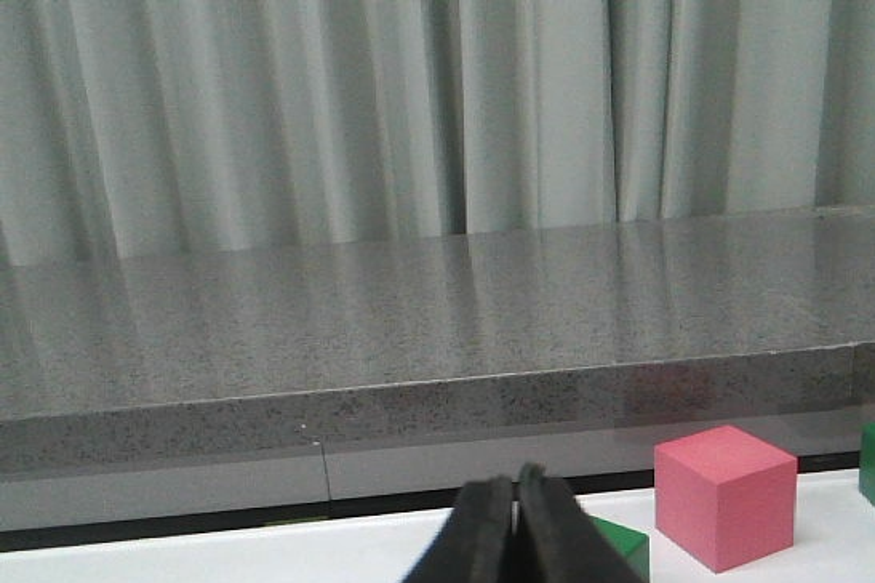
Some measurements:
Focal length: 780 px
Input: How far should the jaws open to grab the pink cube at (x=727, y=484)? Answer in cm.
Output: approximately 8.2cm
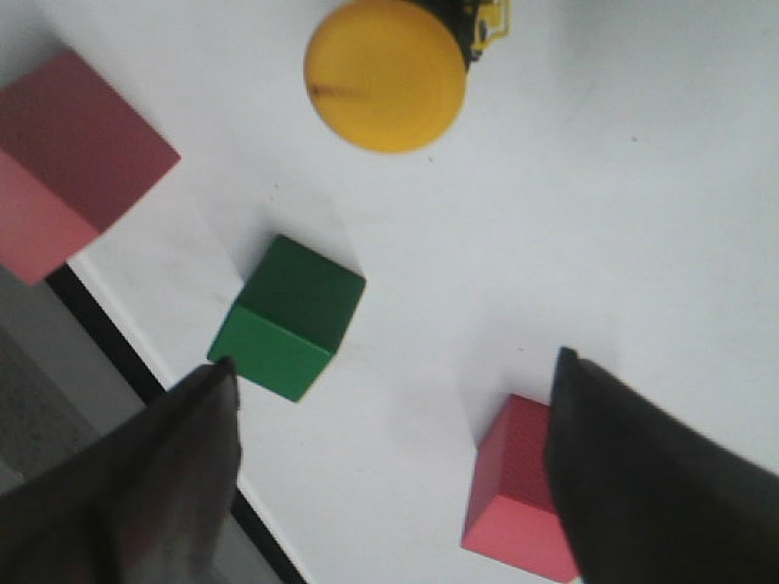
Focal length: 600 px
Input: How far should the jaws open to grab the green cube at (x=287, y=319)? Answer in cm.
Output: approximately 4.5cm
